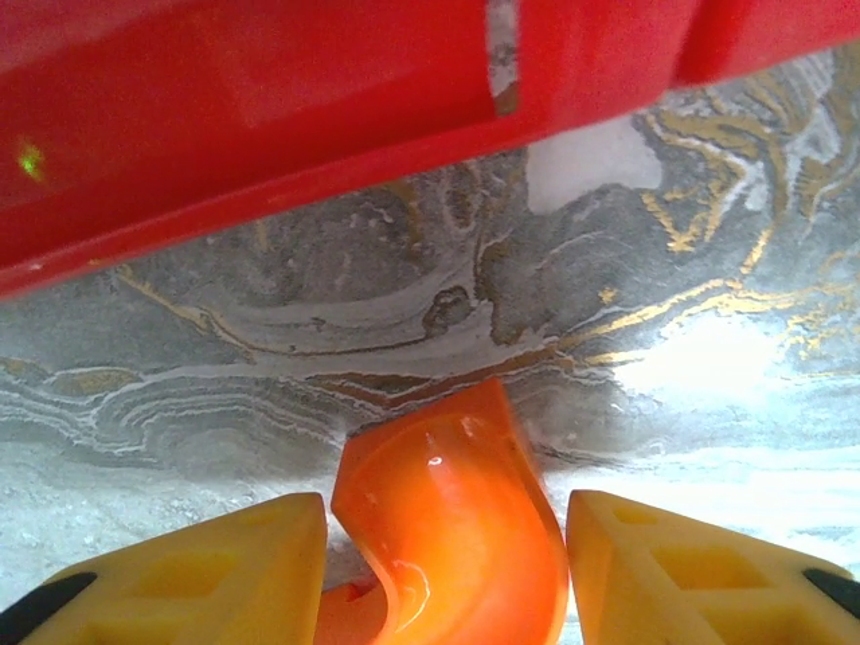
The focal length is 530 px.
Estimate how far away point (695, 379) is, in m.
0.097
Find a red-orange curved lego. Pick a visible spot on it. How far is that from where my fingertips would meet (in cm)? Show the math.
Where the fingertips would meet: at (443, 521), depth ≈ 9.3 cm
Red-orange curved lego: at (440, 500), depth ≈ 8.8 cm
Ahead = object depth − fingertip depth = 8.8 − 9.3 = -0.5 cm
Right of the fingertips ≈ -0.1 cm
Down from the fingertips ≈ -0.5 cm
Distance = √(ahead² + right² + down²) = √((-0.5)² + (-0.1)² + (-0.5)²) = 0.7 cm
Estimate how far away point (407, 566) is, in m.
0.090
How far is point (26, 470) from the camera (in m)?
0.101
